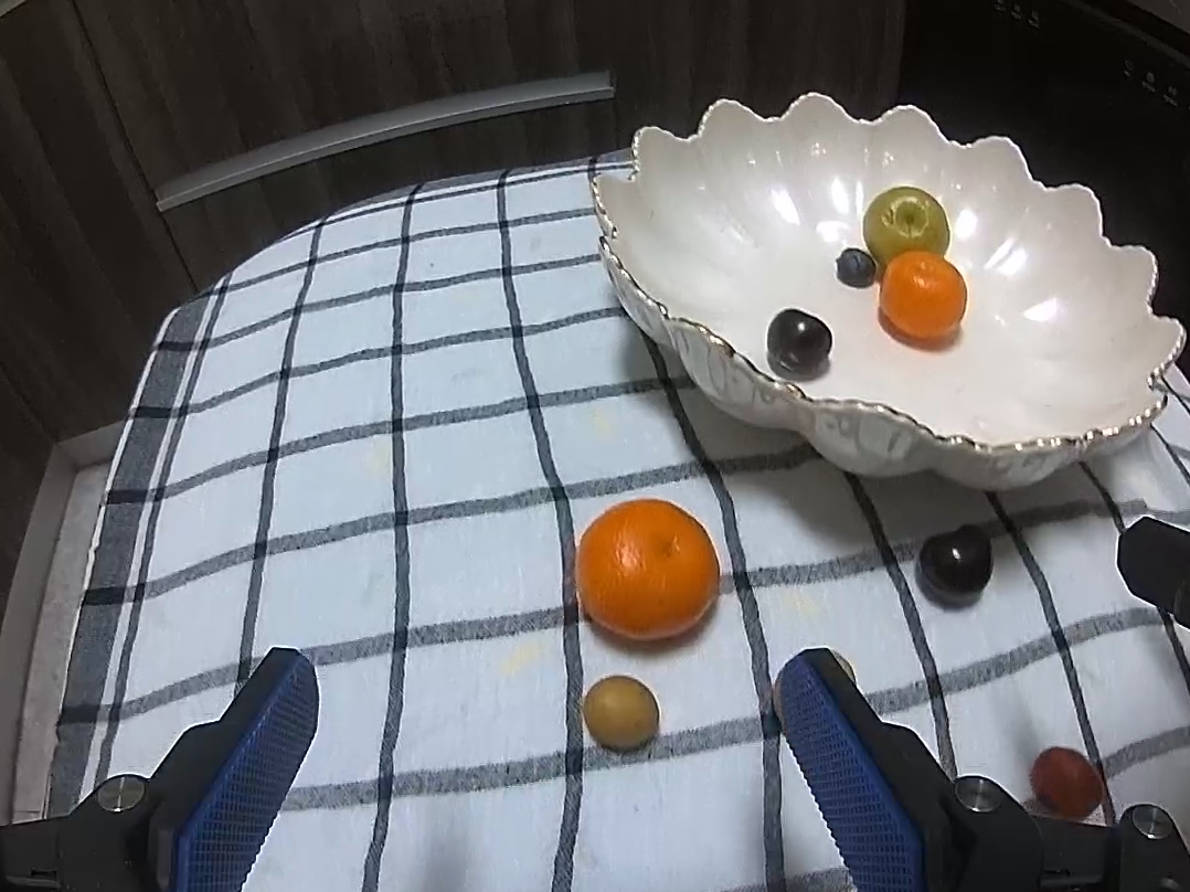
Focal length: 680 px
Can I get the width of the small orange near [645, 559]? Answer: 4.6 centimeters
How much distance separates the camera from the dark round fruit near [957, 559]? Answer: 20.3 centimeters
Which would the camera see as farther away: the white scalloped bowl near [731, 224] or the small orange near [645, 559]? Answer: the white scalloped bowl
